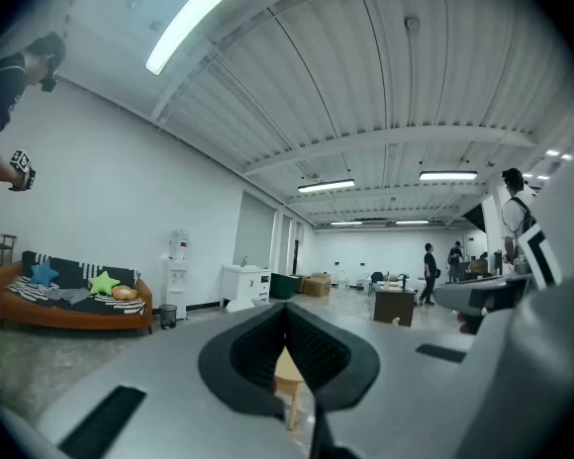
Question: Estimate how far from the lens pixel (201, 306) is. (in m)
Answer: Around 2.261 m.

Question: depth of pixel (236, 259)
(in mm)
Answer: Around 3184 mm.

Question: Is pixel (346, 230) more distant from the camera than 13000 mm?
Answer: No.

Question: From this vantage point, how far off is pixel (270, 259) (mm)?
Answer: Around 4336 mm.

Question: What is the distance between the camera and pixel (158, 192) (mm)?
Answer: Around 1782 mm.

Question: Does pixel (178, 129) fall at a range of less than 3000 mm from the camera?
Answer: Yes.

